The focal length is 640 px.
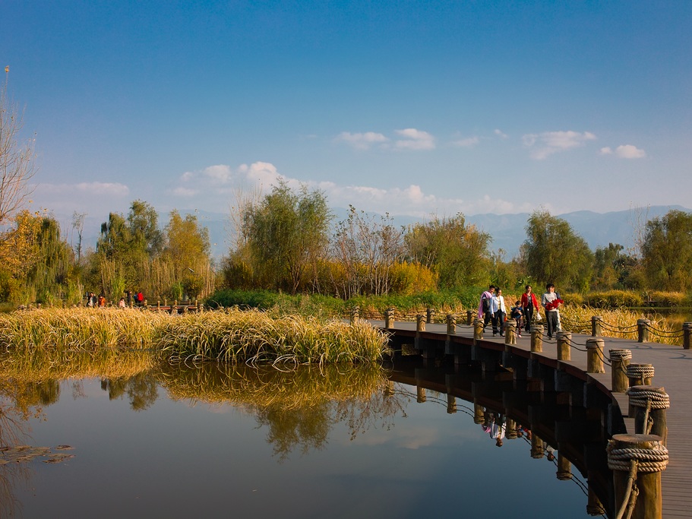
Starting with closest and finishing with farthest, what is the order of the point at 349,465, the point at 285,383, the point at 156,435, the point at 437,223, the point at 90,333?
the point at 349,465 → the point at 156,435 → the point at 285,383 → the point at 90,333 → the point at 437,223

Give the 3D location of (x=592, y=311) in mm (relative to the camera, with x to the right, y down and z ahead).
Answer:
(8858, 1860, 23096)

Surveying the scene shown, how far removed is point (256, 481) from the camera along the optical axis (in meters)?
8.59

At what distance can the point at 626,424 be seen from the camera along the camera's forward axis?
296 inches

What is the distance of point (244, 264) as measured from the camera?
30.2 metres

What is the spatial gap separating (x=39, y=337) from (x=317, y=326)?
9508 millimetres

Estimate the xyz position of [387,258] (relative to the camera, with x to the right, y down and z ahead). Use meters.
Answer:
(1.79, -0.03, 27.36)

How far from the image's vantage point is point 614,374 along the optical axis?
9301 millimetres

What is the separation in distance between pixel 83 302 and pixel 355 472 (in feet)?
76.3

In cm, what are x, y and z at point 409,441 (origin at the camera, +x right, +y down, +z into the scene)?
(106, 302, 1063)

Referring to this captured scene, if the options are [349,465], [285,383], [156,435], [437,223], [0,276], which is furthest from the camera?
[437,223]

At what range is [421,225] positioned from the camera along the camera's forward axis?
3773 centimetres

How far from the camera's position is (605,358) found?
42.4 feet

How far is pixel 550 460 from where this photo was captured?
9700 millimetres

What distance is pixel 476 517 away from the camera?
24.1 ft

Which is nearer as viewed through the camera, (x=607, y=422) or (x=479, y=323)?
(x=607, y=422)

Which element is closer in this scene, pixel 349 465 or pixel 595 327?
pixel 349 465

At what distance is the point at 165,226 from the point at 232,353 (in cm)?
4237

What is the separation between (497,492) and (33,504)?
5.72 meters

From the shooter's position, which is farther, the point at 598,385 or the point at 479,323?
the point at 479,323

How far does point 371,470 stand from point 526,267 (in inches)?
1605

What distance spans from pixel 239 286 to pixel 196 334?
11.7 meters

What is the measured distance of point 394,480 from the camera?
28.0 feet
